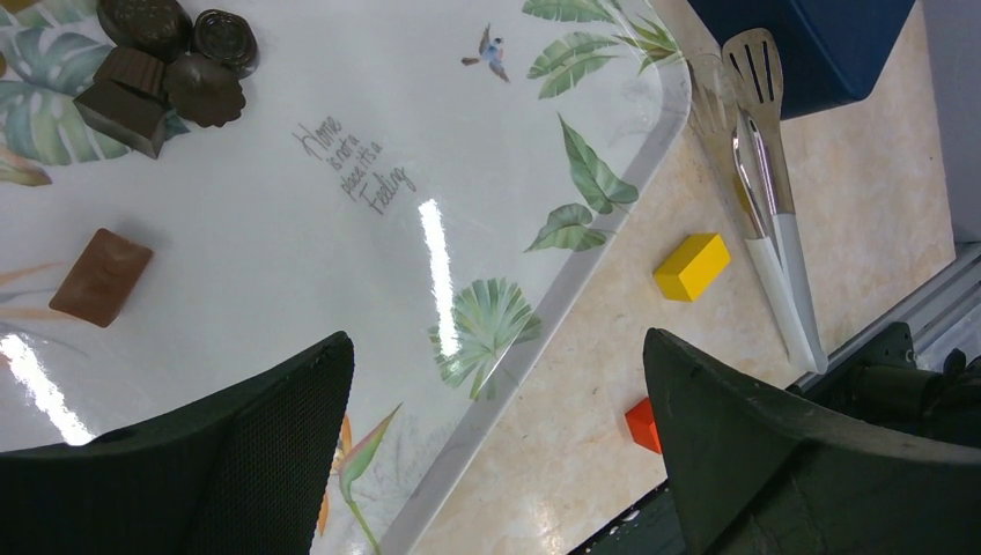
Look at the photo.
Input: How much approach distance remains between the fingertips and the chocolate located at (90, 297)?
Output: The axial distance from the jaws to the chocolate located at (90, 297) is 0.038 meters.
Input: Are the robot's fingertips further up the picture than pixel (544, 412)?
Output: Yes.
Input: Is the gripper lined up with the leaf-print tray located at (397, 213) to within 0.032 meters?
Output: No
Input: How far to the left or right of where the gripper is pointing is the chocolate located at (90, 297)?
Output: Measured sideways from the fingers, the position of the chocolate located at (90, 297) is 0.162 meters to the left.
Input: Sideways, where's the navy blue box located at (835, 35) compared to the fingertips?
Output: The horizontal offset in the image from the tool tip to the navy blue box located at (835, 35) is 0.236 meters to the right.
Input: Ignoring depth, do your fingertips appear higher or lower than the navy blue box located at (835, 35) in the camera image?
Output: In the camera image, the fingertips appear lower than the navy blue box located at (835, 35).
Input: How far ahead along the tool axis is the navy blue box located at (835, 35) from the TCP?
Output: The axial distance from the jaws to the navy blue box located at (835, 35) is 0.272 meters.
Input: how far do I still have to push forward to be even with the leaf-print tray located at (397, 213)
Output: Ignoring sideways offset, the leaf-print tray located at (397, 213) is ahead of the fingertips along the tool axis by 0.117 meters.
